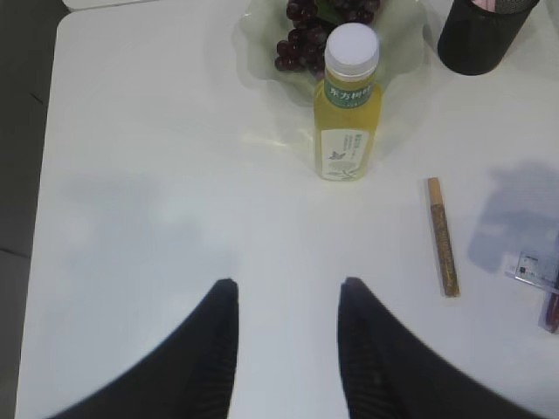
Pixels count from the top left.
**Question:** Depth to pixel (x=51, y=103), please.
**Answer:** Around 22.5 in

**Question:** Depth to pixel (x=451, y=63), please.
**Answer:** Around 20.9 in

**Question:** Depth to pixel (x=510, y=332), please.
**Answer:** Around 16.8 in

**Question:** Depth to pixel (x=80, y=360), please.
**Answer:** Around 17.8 in

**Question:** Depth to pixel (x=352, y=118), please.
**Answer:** Around 14.7 in

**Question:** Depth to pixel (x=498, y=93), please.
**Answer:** Around 20.4 in

